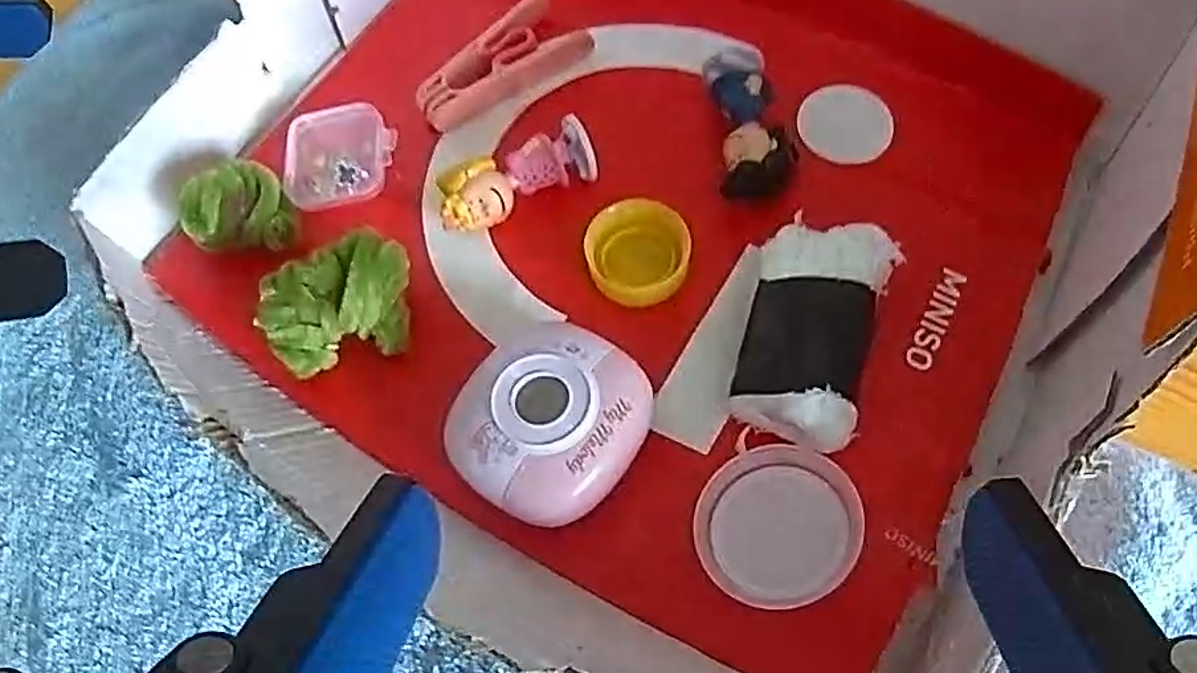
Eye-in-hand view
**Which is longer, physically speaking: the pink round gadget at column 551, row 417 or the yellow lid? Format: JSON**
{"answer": "pink round gadget"}

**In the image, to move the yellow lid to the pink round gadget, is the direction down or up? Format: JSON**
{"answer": "down"}

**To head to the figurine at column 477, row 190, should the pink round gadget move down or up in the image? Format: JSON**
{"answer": "up"}

